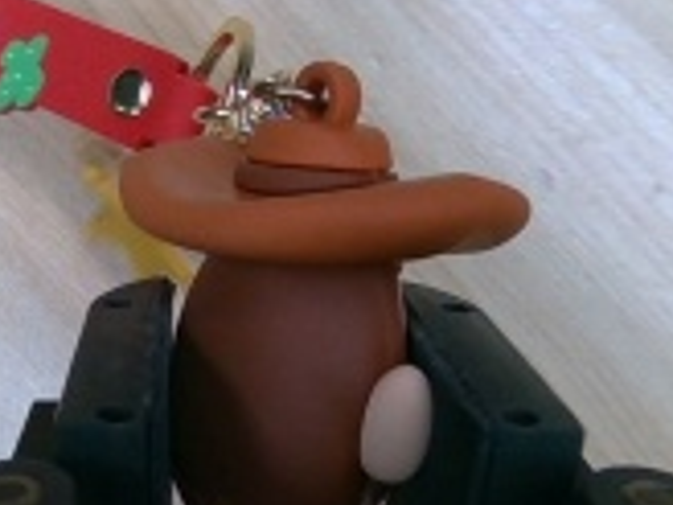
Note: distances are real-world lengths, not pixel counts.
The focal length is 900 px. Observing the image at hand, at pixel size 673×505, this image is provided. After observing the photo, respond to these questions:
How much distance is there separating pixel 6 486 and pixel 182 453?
24mm

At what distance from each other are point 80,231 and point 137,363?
102mm

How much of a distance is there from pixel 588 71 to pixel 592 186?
0.023 meters

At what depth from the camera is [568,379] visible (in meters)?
0.194

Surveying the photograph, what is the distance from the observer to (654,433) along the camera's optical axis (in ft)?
0.647

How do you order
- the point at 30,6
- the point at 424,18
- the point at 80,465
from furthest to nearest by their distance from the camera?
the point at 424,18
the point at 30,6
the point at 80,465

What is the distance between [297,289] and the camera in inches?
3.41

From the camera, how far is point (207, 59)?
0.169m

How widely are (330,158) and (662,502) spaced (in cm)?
4.2

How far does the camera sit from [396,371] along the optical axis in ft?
0.290

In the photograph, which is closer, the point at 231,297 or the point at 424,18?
the point at 231,297

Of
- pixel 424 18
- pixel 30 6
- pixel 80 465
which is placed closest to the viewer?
pixel 80 465

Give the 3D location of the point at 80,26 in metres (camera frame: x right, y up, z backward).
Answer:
(-0.048, 0.042, -0.164)

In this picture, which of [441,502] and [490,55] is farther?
[490,55]

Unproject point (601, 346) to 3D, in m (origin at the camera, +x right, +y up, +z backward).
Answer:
(0.054, -0.020, -0.195)

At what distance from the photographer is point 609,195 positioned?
0.636 feet

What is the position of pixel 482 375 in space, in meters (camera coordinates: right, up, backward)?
(0.013, -0.012, -0.085)

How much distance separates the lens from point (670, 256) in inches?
7.73

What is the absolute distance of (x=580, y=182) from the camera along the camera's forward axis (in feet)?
0.633

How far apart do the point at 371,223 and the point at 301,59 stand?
10.8cm

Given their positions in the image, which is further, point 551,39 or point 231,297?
point 551,39

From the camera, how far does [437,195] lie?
0.083m

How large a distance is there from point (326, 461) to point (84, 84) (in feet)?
0.346
